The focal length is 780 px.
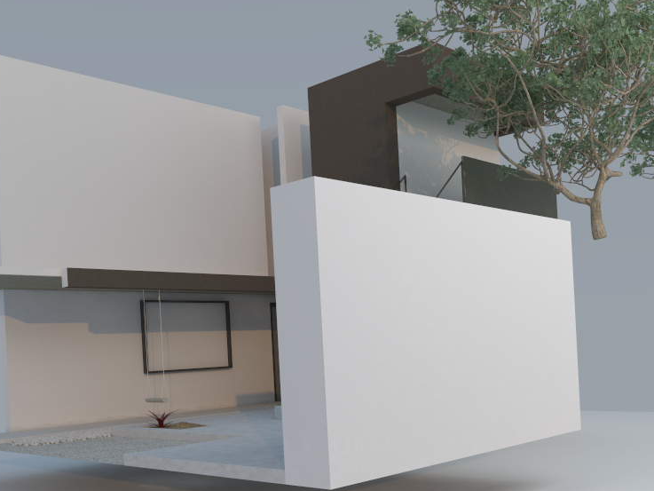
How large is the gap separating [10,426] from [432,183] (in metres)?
8.23

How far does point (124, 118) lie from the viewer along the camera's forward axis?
13958 mm

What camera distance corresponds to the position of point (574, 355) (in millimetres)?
8840

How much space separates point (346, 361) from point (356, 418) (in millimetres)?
455

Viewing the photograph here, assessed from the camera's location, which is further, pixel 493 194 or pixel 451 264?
pixel 493 194

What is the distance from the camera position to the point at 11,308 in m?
11.9

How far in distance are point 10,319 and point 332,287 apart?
302 inches

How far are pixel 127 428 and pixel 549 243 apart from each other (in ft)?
19.8

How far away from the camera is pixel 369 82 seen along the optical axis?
13.9 metres

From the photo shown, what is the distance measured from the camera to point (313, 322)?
19.4 ft

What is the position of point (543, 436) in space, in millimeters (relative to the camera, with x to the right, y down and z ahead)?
(2284, 1999, 8141)

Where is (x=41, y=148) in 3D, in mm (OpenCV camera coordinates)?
(-4566, -1536, 12695)

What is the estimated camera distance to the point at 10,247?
12.0m

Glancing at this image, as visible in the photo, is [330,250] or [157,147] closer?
[330,250]

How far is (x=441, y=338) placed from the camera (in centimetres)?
698

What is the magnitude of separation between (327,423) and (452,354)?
1.76m

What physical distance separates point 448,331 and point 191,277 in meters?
5.94

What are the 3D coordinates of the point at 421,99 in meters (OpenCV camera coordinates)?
(1.62, -2.49, 14.14)

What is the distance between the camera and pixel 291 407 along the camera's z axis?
19.8ft

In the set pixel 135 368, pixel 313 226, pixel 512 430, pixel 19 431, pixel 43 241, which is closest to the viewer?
pixel 313 226

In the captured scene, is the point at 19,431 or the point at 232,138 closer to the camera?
the point at 19,431

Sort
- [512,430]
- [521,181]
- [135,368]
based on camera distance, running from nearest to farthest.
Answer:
[512,430] < [135,368] < [521,181]

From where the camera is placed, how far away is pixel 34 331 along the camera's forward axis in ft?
39.7
